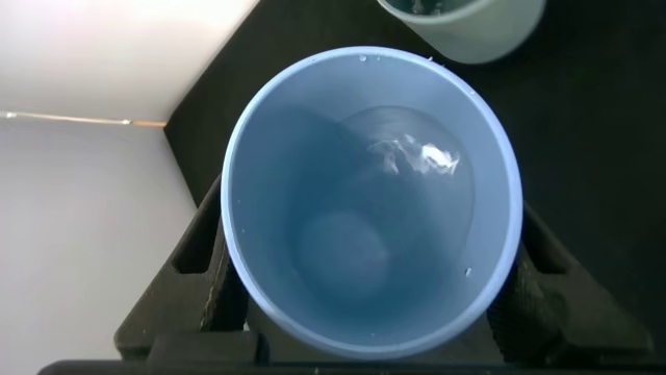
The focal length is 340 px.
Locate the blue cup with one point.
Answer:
(312, 125)

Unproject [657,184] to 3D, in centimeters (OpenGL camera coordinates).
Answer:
(17.4, 0.1, -17.5)

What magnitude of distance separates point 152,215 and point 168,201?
26mm

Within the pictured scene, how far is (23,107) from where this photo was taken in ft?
1.04

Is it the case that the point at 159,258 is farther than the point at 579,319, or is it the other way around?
the point at 159,258

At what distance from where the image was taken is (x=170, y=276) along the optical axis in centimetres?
7.6

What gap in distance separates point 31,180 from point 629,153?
450 millimetres

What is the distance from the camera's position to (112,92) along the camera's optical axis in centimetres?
35.0

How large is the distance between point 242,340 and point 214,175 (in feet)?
1.10

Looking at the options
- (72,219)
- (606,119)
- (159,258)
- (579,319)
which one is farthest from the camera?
(159,258)

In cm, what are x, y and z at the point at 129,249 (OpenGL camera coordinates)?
(-19.7, -6.3, -33.4)

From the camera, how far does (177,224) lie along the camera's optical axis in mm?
384

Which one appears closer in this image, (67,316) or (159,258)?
(67,316)

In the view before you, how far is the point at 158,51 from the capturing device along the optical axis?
0.33 metres

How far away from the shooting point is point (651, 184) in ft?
0.58

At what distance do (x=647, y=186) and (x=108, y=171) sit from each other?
1.458 ft

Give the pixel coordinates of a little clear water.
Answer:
(416, 156)

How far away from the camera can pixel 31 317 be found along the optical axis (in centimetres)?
25.9

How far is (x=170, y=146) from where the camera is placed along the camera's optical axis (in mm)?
428
